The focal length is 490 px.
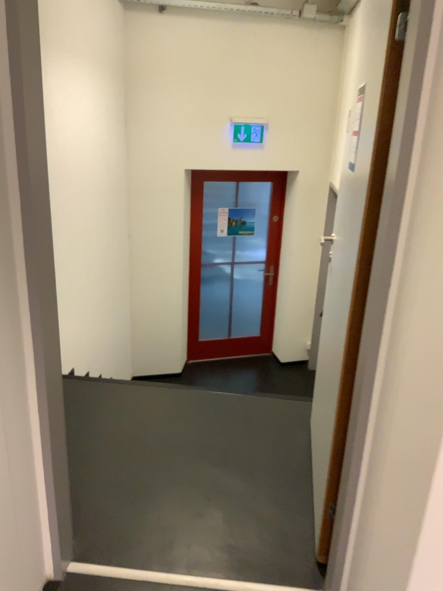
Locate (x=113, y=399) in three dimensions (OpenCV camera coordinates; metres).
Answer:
(-0.61, 0.62, 2.80)

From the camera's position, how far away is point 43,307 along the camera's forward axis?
4.65 ft

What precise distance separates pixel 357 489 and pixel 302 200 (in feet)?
12.6

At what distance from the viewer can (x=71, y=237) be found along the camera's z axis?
3361mm

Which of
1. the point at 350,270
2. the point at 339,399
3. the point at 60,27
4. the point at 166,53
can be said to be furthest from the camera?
the point at 166,53

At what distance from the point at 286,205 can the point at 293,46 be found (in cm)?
144

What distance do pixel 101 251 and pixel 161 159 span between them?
43.6 inches

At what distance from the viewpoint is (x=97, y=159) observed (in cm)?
363

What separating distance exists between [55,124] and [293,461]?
7.34 ft

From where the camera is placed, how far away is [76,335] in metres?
3.62

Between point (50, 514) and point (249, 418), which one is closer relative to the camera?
point (50, 514)

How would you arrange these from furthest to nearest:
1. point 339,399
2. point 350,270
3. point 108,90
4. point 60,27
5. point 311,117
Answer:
point 311,117
point 108,90
point 60,27
point 350,270
point 339,399

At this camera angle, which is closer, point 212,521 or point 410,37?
point 410,37

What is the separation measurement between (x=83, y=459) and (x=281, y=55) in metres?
3.75

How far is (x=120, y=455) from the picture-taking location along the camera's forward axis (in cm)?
232

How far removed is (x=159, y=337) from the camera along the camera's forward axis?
4.94 meters

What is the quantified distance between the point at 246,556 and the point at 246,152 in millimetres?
3601

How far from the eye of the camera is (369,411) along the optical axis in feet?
4.43

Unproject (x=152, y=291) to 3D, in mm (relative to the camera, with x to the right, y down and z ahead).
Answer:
(-656, 18, 4750)

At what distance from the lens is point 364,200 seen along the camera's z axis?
1.43m

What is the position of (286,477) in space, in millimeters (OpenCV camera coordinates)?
(294, 848, 2223)

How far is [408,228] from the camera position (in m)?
1.14

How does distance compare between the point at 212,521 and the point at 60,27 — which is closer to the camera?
the point at 212,521
